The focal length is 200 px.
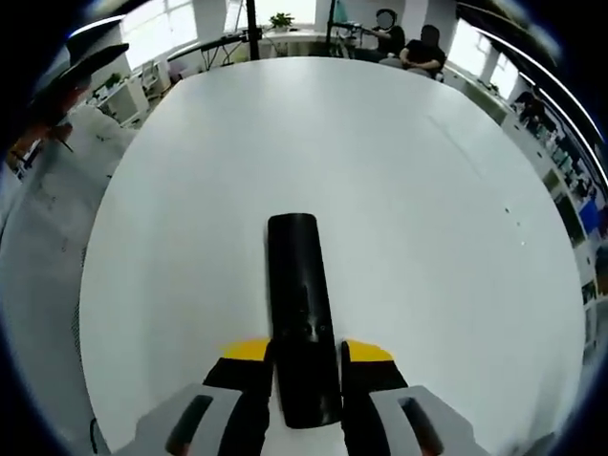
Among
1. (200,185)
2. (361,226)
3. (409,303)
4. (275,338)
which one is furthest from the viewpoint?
(200,185)

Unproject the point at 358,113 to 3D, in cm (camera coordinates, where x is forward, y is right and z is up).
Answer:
(27.0, 8.4, 18.0)

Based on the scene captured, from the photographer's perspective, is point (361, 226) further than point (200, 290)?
Yes

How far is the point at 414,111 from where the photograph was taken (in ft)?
0.999

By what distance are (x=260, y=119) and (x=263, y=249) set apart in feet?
0.657

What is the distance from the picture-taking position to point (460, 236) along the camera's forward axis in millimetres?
166

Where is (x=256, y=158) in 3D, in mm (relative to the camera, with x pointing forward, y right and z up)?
(208, -51, 77)

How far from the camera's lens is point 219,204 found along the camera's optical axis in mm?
176

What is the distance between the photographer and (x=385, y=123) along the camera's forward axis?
260 mm

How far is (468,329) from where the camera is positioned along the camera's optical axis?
0.388 feet

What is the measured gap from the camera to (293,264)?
12.9 centimetres

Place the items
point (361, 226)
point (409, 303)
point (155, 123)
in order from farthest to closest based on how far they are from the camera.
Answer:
1. point (155, 123)
2. point (361, 226)
3. point (409, 303)

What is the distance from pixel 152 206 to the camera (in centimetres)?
17.6

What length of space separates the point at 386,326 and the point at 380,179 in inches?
5.63

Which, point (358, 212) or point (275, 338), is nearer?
point (275, 338)

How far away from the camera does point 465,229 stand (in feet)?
0.558

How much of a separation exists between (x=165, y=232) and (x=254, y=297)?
11.0 cm

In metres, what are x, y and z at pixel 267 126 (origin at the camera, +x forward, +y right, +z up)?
(0.241, -0.048, 0.135)

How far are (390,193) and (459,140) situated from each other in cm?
26.4

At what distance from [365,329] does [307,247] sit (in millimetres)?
72

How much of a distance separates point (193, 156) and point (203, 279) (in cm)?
16.1

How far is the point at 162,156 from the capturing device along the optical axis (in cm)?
21.9
